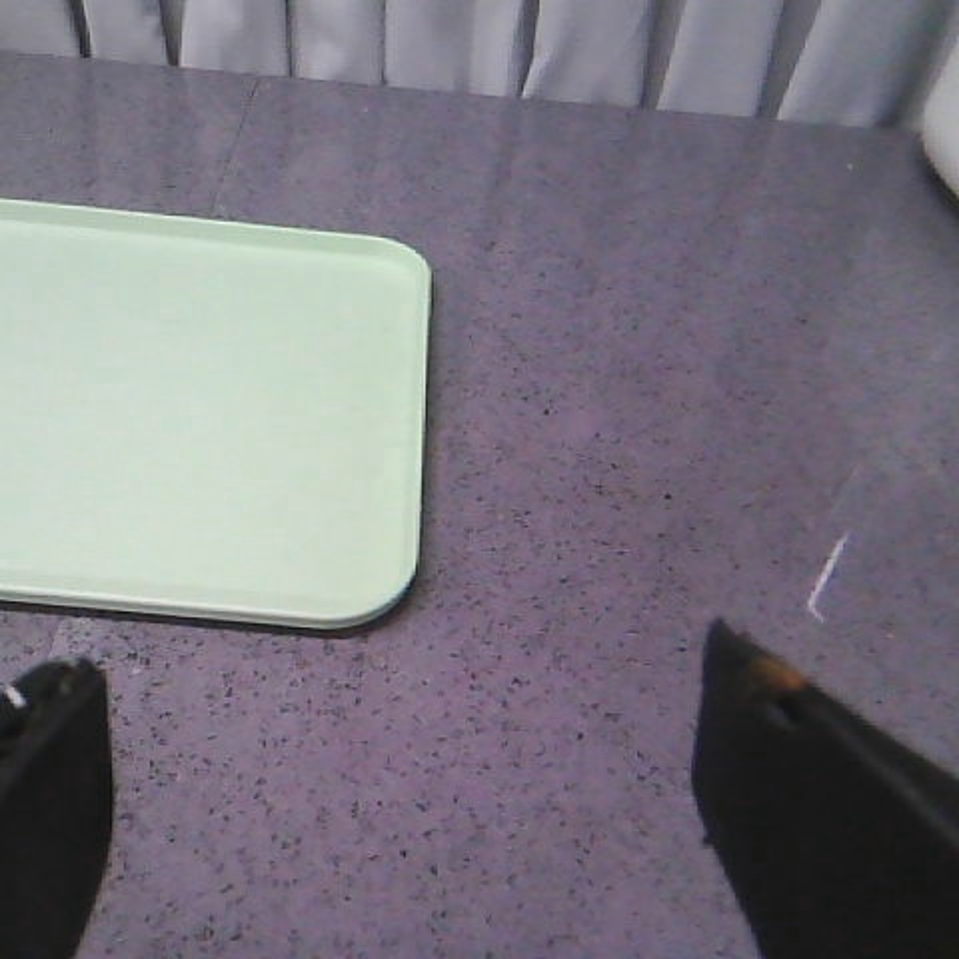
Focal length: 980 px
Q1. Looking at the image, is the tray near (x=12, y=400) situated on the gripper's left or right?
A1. It's left for the tray near (x=12, y=400).

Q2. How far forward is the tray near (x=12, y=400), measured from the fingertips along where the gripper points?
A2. Estimated 12.4 inches.

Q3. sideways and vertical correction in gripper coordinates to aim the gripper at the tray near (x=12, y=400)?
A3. It's 6.5 inches left and 2.3 inches down.

